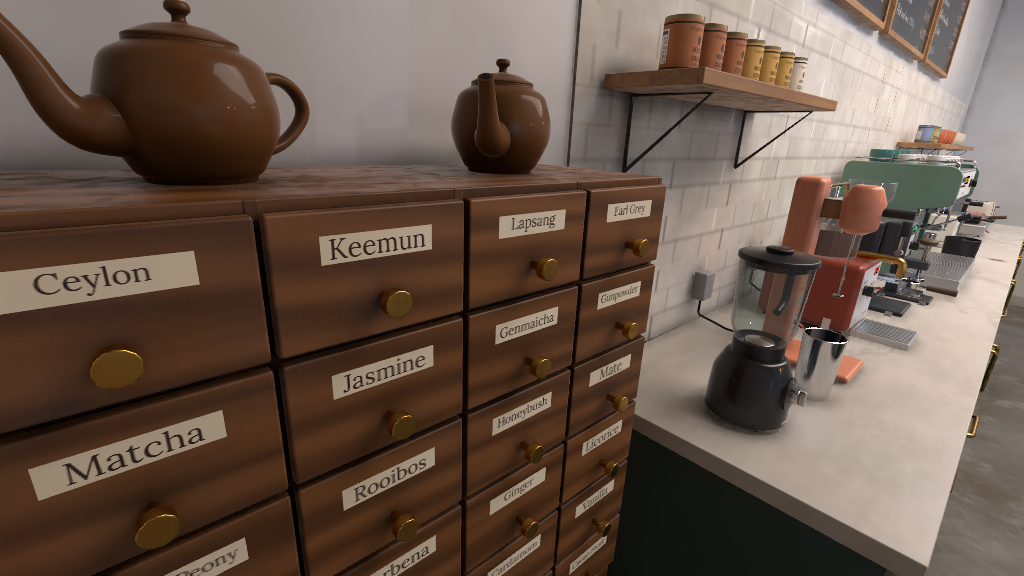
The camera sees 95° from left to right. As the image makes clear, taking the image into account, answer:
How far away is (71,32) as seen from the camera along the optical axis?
458mm

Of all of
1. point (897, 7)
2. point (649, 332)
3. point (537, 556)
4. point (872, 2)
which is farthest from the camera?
point (897, 7)

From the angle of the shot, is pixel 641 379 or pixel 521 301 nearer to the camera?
pixel 521 301

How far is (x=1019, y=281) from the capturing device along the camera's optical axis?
4726 mm

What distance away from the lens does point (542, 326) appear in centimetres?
59.2

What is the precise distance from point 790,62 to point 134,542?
1.54 m

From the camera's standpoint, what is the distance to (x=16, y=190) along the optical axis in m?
0.34

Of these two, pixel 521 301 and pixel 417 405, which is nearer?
pixel 417 405

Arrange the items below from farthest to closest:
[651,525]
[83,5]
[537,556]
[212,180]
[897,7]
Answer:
[897,7]
[651,525]
[537,556]
[83,5]
[212,180]

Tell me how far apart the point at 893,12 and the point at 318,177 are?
274.4cm

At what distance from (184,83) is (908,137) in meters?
4.15

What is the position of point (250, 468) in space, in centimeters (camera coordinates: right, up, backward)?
(-21.5, -14.9, -38.5)

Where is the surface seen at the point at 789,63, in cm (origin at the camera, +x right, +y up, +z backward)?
(72.4, 58.6, -122.1)

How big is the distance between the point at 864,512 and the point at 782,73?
1.04 m

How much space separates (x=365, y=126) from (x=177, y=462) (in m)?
0.49

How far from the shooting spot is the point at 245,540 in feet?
1.31

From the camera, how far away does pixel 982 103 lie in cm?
469.0

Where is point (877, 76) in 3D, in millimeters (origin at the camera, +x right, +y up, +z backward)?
(1802, 1043, -2306)

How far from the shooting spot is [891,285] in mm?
1931

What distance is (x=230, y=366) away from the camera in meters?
0.35

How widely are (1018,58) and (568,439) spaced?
6.52m

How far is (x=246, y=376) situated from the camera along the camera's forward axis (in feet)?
1.20

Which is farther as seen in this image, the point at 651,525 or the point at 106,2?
the point at 651,525
